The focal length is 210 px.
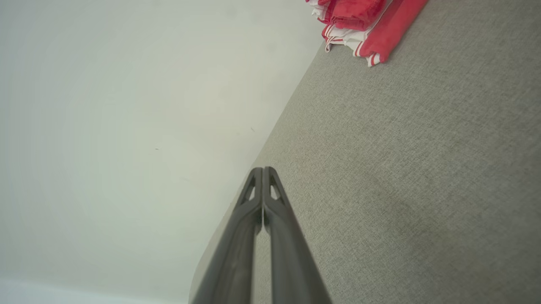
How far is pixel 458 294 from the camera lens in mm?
107

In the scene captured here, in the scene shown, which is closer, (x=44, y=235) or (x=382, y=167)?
(x=382, y=167)

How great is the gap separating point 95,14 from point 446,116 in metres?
0.693

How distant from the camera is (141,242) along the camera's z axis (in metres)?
0.850

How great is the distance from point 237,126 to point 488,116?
0.569 m

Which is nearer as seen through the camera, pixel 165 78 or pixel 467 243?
pixel 467 243

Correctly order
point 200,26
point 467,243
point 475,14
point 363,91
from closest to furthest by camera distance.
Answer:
point 467,243, point 475,14, point 363,91, point 200,26

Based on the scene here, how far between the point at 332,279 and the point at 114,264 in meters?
1.117

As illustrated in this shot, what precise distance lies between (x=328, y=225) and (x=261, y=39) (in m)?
0.490

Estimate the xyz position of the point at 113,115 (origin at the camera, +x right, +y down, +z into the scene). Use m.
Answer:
(-0.446, -0.100, 0.588)

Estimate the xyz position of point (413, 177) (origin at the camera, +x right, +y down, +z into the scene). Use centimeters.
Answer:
(10.6, 1.9, 14.9)

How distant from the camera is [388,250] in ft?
0.482

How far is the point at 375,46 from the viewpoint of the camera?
0.707 feet

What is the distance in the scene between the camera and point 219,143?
0.659m

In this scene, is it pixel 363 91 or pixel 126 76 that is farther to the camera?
pixel 126 76

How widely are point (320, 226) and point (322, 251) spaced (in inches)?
0.93

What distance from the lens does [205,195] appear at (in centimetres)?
75.5

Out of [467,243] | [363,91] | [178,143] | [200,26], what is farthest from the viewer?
[178,143]

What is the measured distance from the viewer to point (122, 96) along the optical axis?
1.851ft

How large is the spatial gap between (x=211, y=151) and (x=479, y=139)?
633 millimetres

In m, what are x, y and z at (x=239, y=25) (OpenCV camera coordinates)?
(-0.072, -0.310, 0.509)

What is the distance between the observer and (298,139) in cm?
32.7

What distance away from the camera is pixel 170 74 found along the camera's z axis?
55.0 cm
